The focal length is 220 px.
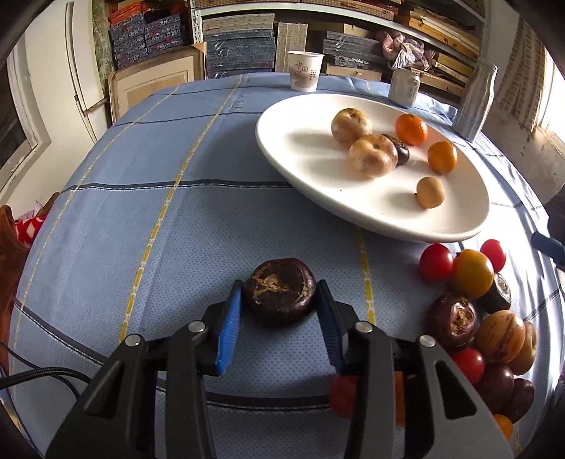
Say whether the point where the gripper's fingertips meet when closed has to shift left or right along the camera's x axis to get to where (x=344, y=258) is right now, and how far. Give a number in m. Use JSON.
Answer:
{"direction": "right", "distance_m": 0.045}

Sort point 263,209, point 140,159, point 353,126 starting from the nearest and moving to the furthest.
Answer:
1. point 263,209
2. point 353,126
3. point 140,159

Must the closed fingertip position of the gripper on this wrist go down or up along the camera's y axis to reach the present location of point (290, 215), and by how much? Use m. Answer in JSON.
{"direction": "up", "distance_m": 0.048}

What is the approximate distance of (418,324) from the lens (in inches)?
4.40

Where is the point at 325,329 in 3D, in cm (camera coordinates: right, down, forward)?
(2.1, 4.5, 9.3)

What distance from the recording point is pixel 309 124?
236 mm

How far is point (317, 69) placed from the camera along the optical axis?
0.328 m

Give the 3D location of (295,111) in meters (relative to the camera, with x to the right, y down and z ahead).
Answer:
(0.020, -0.146, 0.231)

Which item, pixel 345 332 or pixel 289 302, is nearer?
pixel 345 332

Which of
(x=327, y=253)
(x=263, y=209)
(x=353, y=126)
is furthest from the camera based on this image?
(x=353, y=126)

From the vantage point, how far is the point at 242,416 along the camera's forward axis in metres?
0.083

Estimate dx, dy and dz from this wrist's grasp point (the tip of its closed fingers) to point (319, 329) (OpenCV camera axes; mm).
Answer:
(23, 21, -16)

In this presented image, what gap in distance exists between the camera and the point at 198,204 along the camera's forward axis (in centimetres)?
17.1

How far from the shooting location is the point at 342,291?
0.422 feet

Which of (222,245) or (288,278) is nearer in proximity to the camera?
(288,278)

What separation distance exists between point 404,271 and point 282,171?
111mm

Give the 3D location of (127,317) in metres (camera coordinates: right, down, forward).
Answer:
(-0.101, 0.057, 0.110)

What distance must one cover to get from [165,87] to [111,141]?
981mm

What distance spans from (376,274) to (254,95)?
369 mm

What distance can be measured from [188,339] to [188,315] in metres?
0.053

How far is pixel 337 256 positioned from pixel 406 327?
2.71 inches

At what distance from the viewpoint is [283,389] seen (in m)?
0.093

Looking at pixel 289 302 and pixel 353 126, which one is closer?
pixel 289 302

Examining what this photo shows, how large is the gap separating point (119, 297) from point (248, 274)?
0.097 m

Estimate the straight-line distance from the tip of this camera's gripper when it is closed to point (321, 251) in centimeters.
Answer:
3.9

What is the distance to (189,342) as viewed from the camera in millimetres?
68

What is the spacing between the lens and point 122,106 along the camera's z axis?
876 millimetres
